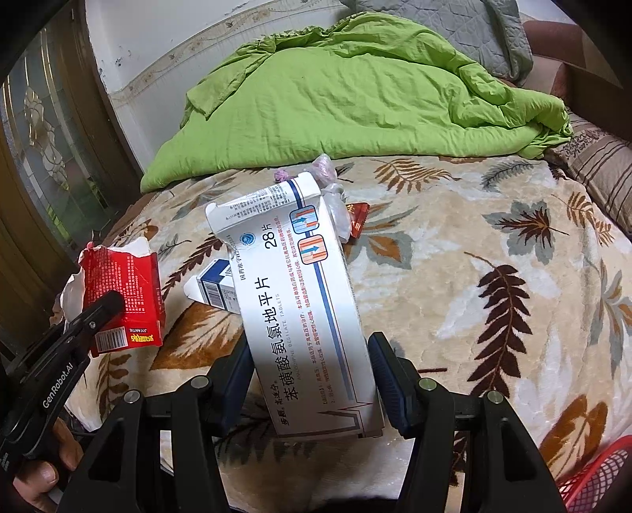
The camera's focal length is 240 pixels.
For the white box located at x=300, y=308 and the point at x=252, y=86, whose distance to the camera is larger?
point at x=252, y=86
Depth of the point at x=124, y=295 from the viewer? (Unit: meters) Digits only.
0.146
Of the two, the point at x=286, y=148 and the point at x=160, y=406, which one is farther back?
point at x=286, y=148
